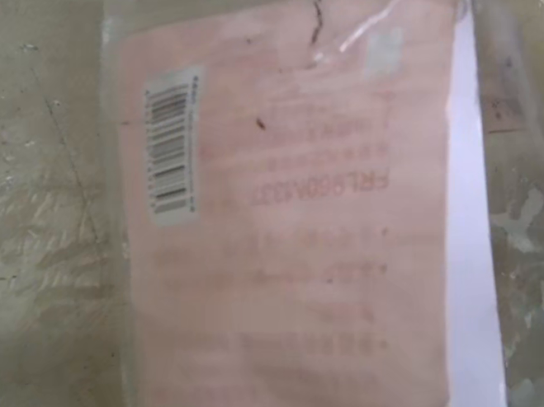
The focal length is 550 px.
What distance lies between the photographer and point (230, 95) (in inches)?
4.35

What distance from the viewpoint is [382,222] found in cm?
8.9

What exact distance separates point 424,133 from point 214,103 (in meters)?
0.043

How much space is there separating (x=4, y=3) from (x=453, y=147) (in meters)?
0.170

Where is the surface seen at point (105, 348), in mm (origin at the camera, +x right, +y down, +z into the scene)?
(-44, 38, 166)

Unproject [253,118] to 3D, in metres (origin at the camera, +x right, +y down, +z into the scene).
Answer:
(-0.003, -0.015, 0.107)

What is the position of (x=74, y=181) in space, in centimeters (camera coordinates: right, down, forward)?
(-5.7, -0.6, 18.3)

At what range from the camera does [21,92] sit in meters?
0.191

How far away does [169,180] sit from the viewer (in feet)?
0.375

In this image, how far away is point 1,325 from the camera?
164mm

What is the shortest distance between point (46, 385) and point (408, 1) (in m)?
0.130

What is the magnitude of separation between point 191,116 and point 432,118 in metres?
0.048

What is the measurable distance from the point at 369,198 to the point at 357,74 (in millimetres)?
22

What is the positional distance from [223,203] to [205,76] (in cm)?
2.5

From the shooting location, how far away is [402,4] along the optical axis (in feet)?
0.330

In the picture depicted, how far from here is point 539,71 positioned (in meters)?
0.253

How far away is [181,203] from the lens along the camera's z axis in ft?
0.368

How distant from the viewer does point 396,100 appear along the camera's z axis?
0.307 ft
